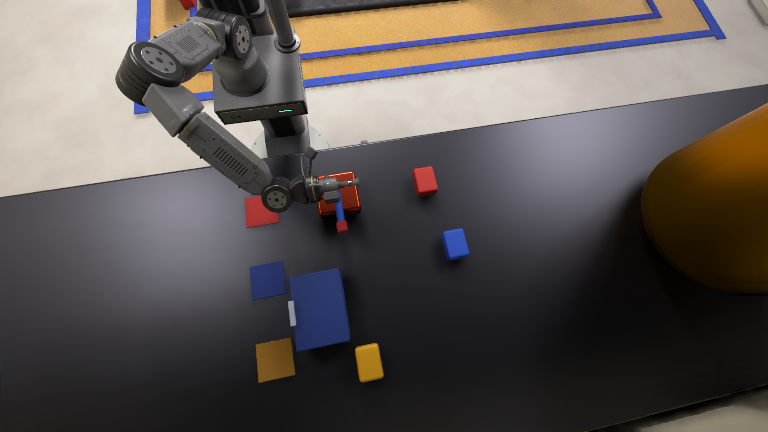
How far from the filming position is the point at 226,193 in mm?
929

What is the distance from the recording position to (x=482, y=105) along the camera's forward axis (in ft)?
7.20

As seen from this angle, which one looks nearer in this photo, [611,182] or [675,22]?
[611,182]

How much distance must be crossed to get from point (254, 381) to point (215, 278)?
0.28 metres

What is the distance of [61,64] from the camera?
2117mm

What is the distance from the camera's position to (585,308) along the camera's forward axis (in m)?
0.89

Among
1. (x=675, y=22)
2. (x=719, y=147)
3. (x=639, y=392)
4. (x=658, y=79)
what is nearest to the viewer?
(x=719, y=147)

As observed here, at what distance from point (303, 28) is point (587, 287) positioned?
237.5cm

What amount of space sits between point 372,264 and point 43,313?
2.759 ft

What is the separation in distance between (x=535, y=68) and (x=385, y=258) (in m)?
2.14

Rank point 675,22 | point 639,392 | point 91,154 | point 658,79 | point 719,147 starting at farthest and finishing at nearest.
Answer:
point 675,22 > point 658,79 > point 91,154 > point 639,392 > point 719,147

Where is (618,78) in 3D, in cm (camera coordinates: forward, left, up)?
(232.3, -169.7, 99.5)

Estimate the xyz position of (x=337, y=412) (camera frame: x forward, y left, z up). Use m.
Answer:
(0.782, 0.113, -0.479)

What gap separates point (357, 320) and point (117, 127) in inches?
84.24

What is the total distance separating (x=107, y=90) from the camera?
207.9cm

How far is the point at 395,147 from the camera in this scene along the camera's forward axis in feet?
3.29

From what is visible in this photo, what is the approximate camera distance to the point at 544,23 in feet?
7.97

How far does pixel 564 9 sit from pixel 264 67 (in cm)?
253.9

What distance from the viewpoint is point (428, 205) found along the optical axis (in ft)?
3.12

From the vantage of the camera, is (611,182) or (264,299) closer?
(264,299)

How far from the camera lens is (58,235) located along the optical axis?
87.0 cm

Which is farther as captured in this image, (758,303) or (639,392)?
(758,303)

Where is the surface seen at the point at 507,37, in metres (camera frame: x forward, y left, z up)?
(2.371, -0.912, 1.318)
